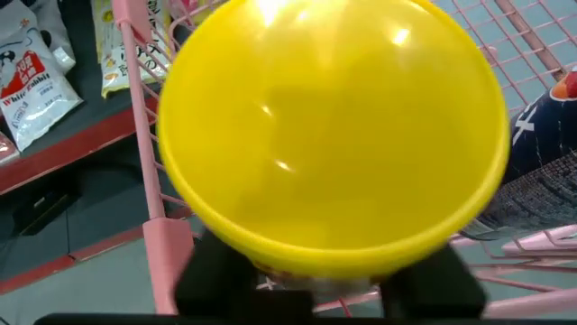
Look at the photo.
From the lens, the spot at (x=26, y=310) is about 98.2 cm away.
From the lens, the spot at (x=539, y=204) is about 14.3 cm away.
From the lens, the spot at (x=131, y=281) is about 90.9 cm away.
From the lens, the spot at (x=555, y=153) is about 12.2 cm away.
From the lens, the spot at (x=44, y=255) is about 92.9 cm away.
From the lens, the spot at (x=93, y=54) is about 50.8 cm away.
